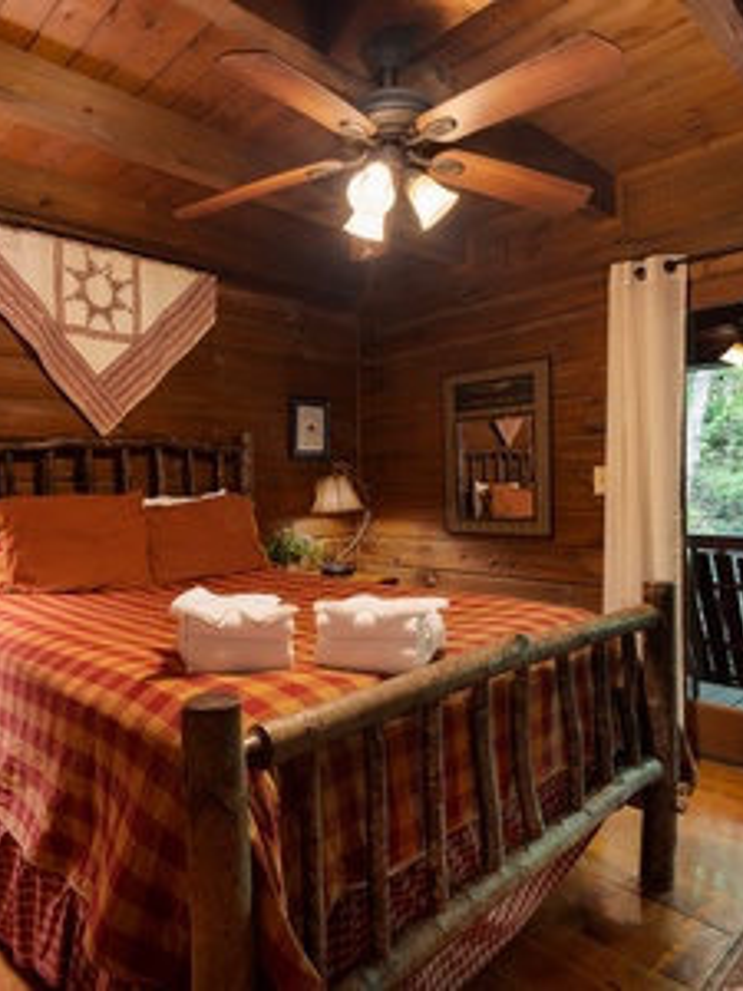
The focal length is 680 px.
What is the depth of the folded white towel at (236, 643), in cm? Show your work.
Opposite edges: (177, 646), (294, 646)
True size ≈ 24.0 cm
Size in the image = 294 - 177 = 117 px
Distance = focal length * true size / size in the image = 680 * 24.0 / 117 = 139.5 cm
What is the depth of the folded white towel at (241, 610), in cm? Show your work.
Opposite edges: (171, 603), (293, 617)
True size ≈ 25.4 cm
Size in the image = sqrt((293 - 171)^2 + (617 - 603)^2) = 123 px
Distance = focal length * true size / size in the image = 680 * 25.4 / 123 = 140.4 cm
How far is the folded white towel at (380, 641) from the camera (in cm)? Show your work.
Opposite edges: (315, 646), (444, 642)
True size ≈ 26.7 cm
Size in the image = sqrt((444 - 315)^2 + (646 - 642)^2) = 129 px
Distance = focal length * true size / size in the image = 680 * 26.7 / 129 = 140.7 cm
